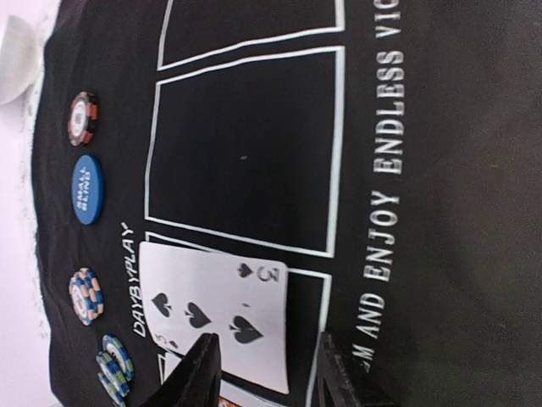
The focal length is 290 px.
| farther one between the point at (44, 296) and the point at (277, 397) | The point at (44, 296). |
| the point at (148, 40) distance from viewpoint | 13.6 cm. |
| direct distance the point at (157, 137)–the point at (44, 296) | 29.3 cm. |
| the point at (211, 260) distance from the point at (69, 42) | 25.3 cm. |
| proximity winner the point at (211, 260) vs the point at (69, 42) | The point at (211, 260). |
